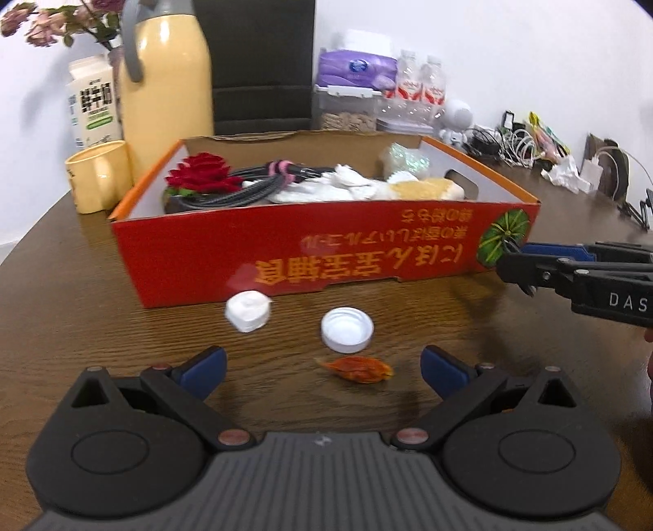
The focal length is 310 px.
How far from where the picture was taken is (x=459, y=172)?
1.047 feet

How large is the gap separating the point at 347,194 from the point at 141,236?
146mm

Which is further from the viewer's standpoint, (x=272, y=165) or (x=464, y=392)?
(x=272, y=165)

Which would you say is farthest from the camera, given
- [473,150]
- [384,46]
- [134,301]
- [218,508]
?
[473,150]

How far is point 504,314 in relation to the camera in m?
0.205

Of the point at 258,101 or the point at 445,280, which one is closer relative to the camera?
the point at 445,280

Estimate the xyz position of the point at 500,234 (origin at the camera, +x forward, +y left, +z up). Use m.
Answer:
(0.219, -0.144, 0.031)

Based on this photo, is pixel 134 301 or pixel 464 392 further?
pixel 134 301

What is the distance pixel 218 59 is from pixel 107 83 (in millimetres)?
197

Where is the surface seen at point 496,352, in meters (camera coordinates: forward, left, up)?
(0.175, -0.114, -0.053)

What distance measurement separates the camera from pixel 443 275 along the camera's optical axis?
235 mm

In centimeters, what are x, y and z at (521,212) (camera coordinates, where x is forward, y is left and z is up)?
(21.0, -16.2, 5.0)

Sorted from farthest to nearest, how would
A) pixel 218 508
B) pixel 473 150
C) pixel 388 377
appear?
pixel 473 150
pixel 388 377
pixel 218 508

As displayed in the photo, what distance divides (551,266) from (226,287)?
0.656 feet

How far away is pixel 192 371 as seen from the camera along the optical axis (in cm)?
10.2

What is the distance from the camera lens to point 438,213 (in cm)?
19.2

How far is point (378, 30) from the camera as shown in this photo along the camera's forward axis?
1.626 ft

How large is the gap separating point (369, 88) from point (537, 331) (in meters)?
0.453

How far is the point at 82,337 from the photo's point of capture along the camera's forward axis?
0.163 meters

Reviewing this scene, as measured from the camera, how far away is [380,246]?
0.653 ft

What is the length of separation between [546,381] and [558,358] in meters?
0.143

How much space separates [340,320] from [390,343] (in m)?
0.034

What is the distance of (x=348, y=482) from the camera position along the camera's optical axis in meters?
0.046
